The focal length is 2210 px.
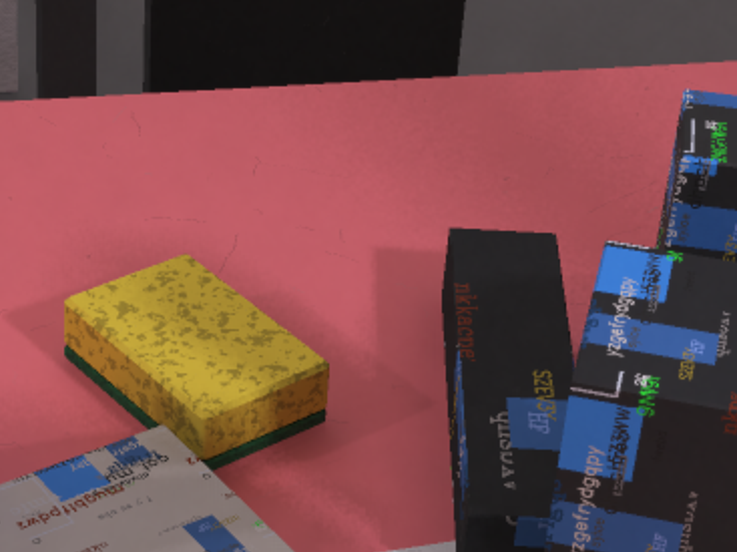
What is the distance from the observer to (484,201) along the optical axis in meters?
1.013

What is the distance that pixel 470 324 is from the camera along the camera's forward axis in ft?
2.835

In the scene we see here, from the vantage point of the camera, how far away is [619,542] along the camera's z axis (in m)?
0.584

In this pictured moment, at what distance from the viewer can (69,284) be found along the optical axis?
932 millimetres

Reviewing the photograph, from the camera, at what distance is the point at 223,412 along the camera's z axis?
82.0cm

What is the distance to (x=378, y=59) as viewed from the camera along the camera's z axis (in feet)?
7.825

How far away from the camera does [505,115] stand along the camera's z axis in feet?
3.550

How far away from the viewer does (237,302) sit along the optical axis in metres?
0.878

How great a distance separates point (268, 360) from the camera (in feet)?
2.777
